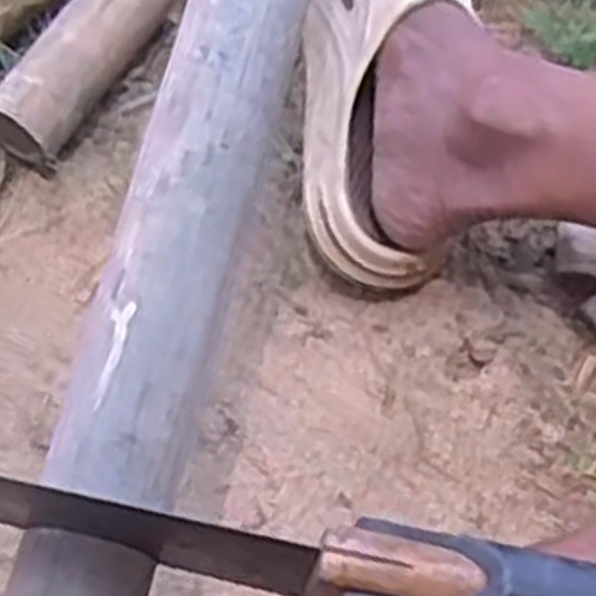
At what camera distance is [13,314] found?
71.5 cm

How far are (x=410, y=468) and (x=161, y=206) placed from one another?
23.1cm

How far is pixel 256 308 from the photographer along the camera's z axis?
0.721 meters

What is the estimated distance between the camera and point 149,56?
2.636 feet

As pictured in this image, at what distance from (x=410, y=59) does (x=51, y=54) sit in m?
0.222

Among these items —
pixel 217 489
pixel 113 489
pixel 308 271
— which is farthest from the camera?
pixel 308 271

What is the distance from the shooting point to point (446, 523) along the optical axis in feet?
2.155

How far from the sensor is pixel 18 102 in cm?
72.5

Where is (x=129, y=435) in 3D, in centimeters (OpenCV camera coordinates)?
(-6.9, 5.6, 48.9)

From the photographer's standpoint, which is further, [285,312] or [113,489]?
[285,312]

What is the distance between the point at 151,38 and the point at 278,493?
0.324 m

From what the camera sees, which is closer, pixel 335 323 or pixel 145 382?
pixel 145 382

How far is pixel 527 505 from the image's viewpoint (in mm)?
665

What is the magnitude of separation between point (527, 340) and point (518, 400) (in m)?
0.039

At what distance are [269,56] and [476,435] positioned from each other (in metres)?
0.247

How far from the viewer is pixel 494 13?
0.815 metres

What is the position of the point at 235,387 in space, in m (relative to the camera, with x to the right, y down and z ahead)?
(-0.036, 0.052, 0.693)

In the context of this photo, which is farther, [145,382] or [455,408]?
[455,408]

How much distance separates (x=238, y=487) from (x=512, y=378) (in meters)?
0.172

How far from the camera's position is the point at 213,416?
0.681 metres

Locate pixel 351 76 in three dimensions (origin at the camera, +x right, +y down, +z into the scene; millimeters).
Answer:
(31, -127, 704)

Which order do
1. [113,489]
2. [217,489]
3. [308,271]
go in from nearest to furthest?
[113,489]
[217,489]
[308,271]

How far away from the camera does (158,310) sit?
0.511 meters
